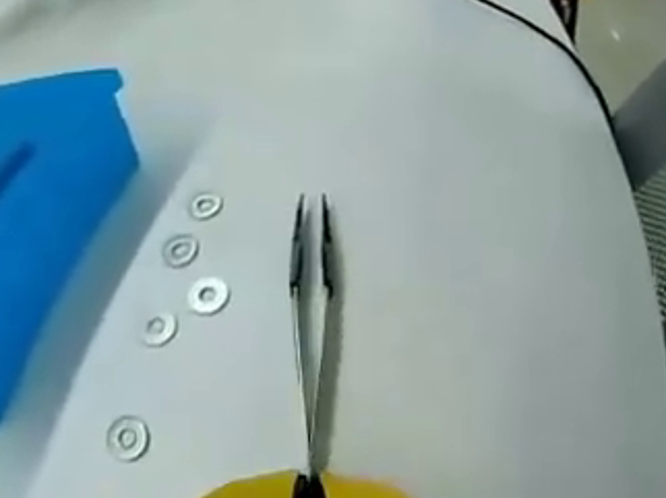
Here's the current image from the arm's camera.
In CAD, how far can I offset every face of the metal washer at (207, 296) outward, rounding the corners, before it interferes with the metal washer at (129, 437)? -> 4.6 cm
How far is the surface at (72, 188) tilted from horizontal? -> 86 deg
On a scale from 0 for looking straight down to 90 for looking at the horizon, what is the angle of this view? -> 37 deg
